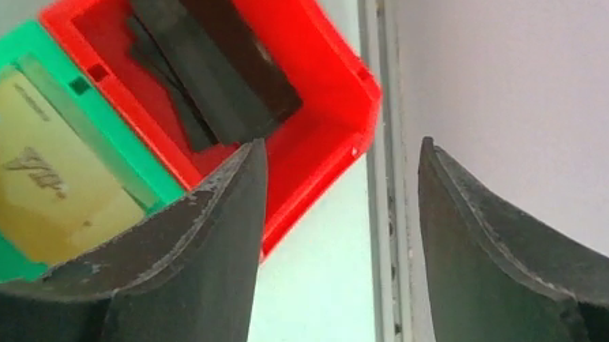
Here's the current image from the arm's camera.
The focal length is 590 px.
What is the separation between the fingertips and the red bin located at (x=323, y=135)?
9.1 in
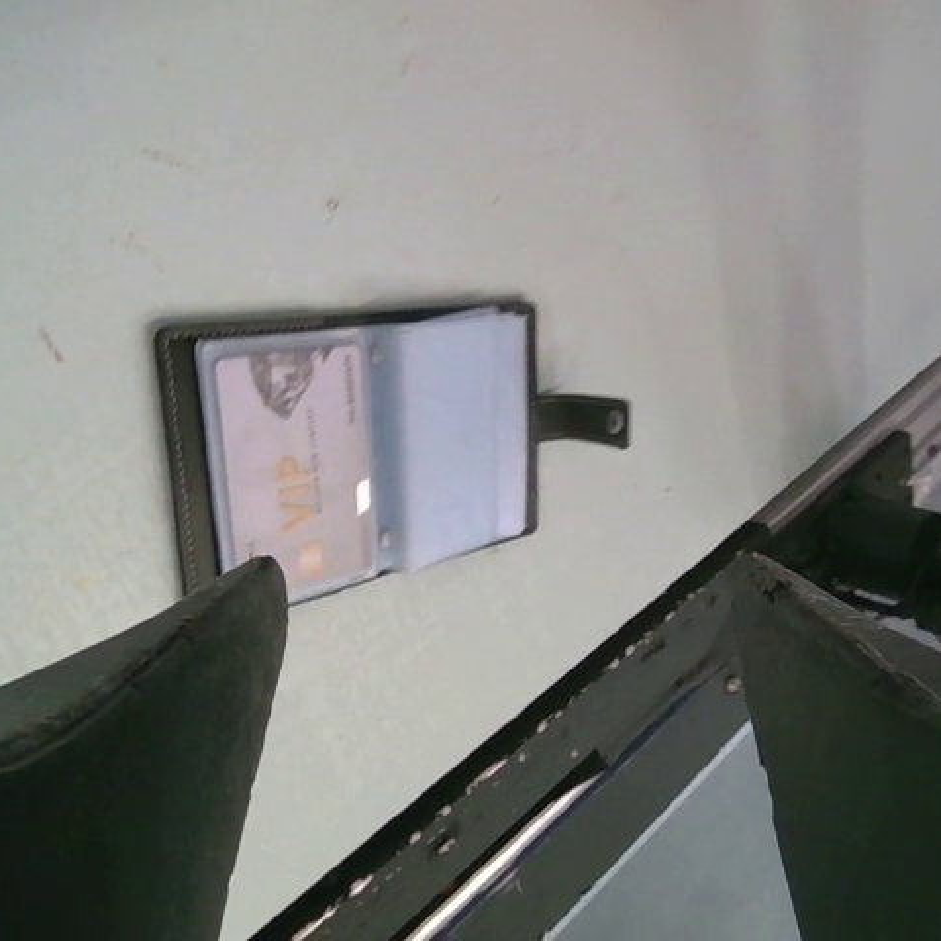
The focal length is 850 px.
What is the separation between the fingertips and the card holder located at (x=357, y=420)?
6.8 in
